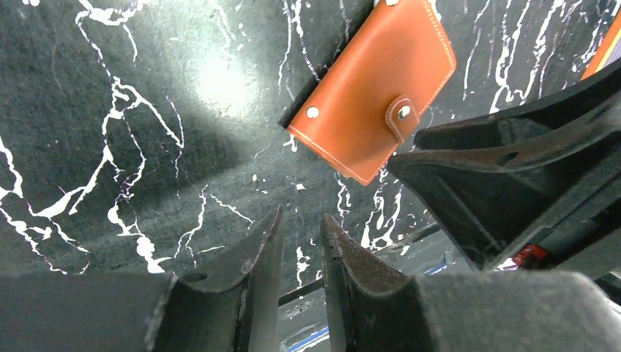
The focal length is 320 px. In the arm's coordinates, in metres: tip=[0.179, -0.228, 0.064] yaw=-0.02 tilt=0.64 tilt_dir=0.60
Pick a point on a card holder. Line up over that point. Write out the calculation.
Card holder: at (357, 119)
Going straight down, the gripper lands at: (256, 172)
Gap right in the picture ≈ 0.059 m
Gap up in the picture ≈ 0.027 m
Picture right, in the arm's axes = (cos(yaw), sin(yaw)) = (cos(-0.02), sin(-0.02)) = (1.000, -0.020)
Picture up, in the arm's axes = (-sin(yaw), cos(yaw)) = (0.020, 1.000)
Move = gap right × picture right + gap up × picture up = 0.059 × (1.000, -0.020) + 0.027 × (0.020, 1.000) = (0.060, 0.026) m
Goal = tip + move = (0.179, -0.228) + (0.060, 0.026) = (0.239, -0.202) m
Distance to move = √(0.060² + 0.026²) = 0.065 m
Already lined up (within 0.02 m)? 0.065 ≥ 0.02, so no
